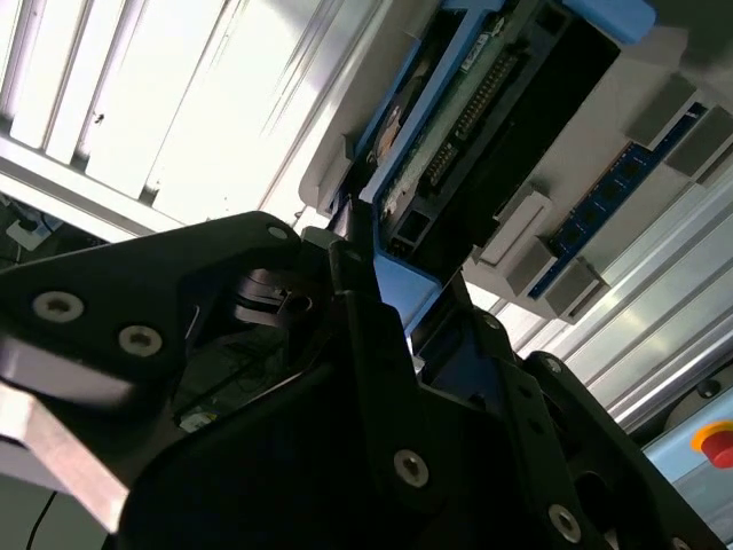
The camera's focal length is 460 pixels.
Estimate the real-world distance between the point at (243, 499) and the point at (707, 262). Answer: 368 millimetres
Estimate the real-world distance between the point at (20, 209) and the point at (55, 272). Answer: 1304 millimetres
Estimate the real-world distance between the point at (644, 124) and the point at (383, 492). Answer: 270 millimetres
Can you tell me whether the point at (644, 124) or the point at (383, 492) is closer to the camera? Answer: The point at (383, 492)
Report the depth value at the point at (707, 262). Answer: 318 millimetres
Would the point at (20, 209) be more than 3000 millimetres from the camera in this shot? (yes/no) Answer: No
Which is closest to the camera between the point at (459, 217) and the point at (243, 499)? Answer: The point at (243, 499)
